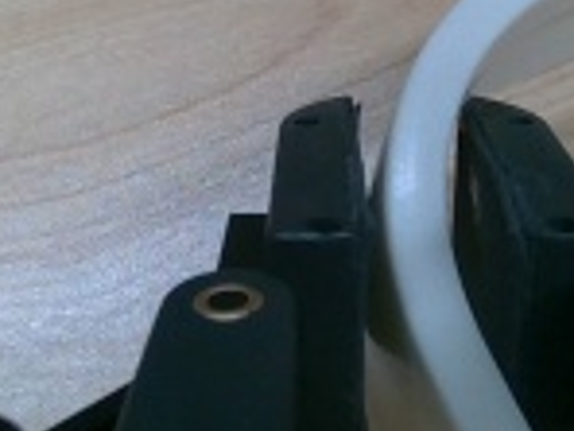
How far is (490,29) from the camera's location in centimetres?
9.9

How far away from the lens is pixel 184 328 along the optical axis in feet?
0.232

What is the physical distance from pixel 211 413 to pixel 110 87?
8.8 cm

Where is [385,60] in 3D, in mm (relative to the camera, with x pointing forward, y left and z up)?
(141, -17, 26)

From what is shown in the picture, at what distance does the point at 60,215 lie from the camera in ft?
0.424

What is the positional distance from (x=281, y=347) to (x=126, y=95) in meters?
0.080

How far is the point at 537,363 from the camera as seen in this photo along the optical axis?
0.080 metres

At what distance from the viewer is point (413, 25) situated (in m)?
0.144

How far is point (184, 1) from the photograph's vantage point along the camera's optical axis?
14.6 centimetres

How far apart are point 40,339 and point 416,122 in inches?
2.45

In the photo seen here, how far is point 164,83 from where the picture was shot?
0.139 meters

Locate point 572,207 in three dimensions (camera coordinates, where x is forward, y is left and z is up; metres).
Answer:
(0.080, -0.027, 0.001)

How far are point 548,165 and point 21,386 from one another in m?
0.076

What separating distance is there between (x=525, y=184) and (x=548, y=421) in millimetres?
23

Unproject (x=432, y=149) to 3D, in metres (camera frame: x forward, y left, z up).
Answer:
(0.094, -0.016, 0.008)

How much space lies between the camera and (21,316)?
0.123 m

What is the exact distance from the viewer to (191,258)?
0.126 metres
